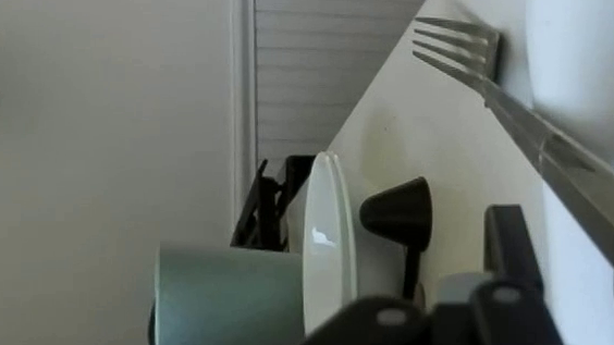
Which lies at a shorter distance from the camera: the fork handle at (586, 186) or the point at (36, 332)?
The fork handle at (586, 186).
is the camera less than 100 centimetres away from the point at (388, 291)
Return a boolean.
True
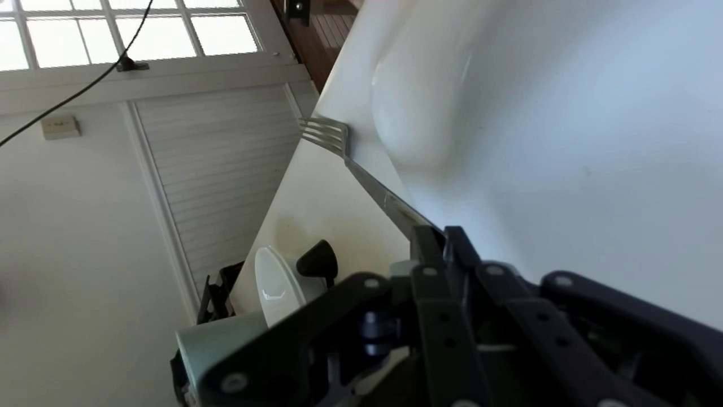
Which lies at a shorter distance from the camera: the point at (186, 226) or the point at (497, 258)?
The point at (497, 258).
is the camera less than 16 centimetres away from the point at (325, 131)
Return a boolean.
False
